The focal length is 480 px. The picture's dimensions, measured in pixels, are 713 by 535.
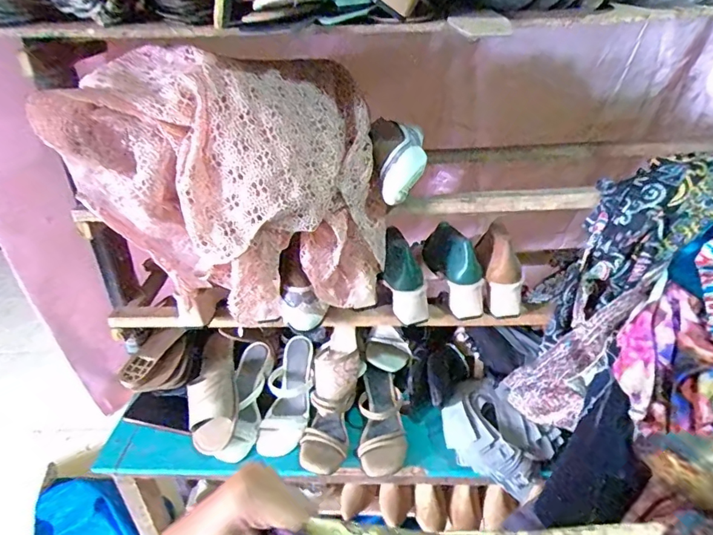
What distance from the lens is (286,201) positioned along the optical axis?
0.572 m

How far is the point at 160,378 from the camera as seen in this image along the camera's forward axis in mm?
950

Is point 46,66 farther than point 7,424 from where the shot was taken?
No

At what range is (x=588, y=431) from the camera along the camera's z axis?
57.0 centimetres

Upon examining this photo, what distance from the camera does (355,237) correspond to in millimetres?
680

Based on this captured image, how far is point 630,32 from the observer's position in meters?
0.952

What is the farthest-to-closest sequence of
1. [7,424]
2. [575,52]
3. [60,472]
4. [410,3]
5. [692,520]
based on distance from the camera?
[7,424] → [60,472] → [575,52] → [410,3] → [692,520]

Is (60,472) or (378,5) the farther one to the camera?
(60,472)

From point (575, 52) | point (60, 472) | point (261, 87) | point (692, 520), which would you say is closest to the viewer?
point (692, 520)

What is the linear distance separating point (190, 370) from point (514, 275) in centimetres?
64.1

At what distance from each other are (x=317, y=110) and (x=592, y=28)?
0.658 metres

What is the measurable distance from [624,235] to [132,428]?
904 millimetres

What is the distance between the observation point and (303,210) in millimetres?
585

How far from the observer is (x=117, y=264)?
2.691 ft

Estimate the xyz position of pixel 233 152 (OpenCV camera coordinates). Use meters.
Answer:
(-0.145, -0.136, 0.564)

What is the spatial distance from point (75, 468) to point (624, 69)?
69.70 inches

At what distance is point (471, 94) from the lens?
1002mm

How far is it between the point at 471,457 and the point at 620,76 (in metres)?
0.826

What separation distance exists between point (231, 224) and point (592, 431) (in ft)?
1.628

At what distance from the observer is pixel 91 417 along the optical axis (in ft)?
5.288

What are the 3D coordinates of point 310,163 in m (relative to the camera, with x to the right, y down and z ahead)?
(-0.057, -0.129, 0.595)

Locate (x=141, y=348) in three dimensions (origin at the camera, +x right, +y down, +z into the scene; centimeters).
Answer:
(-41.4, 15.6, 92.2)

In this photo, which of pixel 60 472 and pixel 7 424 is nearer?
pixel 60 472
